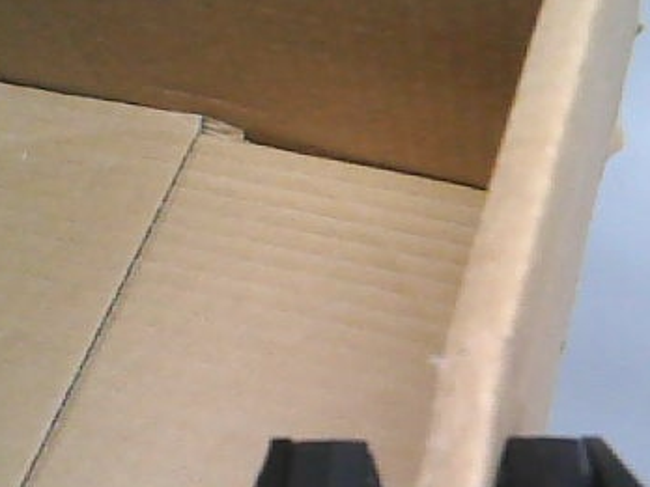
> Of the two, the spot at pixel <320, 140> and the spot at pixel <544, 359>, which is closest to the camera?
The spot at pixel <544, 359>.
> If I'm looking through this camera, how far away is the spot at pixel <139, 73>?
34.9 centimeters.
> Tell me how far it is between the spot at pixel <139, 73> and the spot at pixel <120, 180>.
4.2 centimeters.
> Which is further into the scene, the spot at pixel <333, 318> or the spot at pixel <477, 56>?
The spot at pixel <333, 318>.
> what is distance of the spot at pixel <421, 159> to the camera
33.4 centimeters.
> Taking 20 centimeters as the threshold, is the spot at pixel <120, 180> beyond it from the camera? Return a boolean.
True
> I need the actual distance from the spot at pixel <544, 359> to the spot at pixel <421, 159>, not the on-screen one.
19.3 centimeters.
